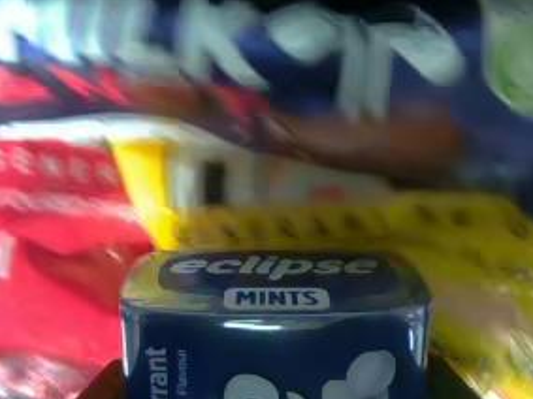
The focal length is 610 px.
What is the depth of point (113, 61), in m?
0.07
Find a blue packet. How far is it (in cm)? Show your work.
Location: (275, 337)
Edge pixels: (129, 386), (424, 386)
Span in pixels = 424 - 129 = 295 px
Real span: about 3.4 cm
Distance = focal length * real span / span in pixels = 610 * 3.4 / 295 = 7.0 cm
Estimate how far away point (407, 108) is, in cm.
7.4
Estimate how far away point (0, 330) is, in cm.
10.5
